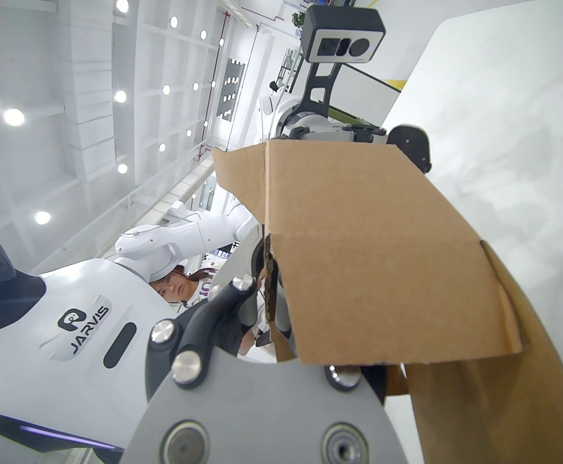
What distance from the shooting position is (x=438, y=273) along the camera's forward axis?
0.07m

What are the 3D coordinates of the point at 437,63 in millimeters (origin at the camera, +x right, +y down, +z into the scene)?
(310, -304, 372)

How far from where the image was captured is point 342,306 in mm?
63

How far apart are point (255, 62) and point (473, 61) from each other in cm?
678.1

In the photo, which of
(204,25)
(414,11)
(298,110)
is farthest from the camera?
(204,25)

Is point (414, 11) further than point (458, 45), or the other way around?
point (414, 11)

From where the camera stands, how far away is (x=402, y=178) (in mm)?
101

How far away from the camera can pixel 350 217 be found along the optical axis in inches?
3.24

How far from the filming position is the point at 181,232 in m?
0.54

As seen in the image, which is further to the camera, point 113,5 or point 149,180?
point 149,180

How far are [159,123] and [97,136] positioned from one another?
151.9cm

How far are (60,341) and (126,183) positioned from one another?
5799 millimetres

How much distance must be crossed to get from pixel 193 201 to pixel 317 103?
22.100 ft

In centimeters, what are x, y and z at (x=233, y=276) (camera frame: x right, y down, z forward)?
(-1.9, 2.5, 9.1)

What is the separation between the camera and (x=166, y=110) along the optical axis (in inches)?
203.08

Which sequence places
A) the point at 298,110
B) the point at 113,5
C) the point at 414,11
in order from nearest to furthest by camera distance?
the point at 298,110
the point at 414,11
the point at 113,5

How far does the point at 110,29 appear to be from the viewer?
132.44 inches

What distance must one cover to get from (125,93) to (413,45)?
5.16m

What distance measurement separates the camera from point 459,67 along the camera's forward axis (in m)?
0.32

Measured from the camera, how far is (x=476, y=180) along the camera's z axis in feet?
0.84

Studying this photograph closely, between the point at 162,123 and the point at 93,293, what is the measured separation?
617.7 centimetres

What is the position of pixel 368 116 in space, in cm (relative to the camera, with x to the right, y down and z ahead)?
(57.1, -65.1, 127.6)

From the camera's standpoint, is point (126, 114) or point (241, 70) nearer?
point (126, 114)
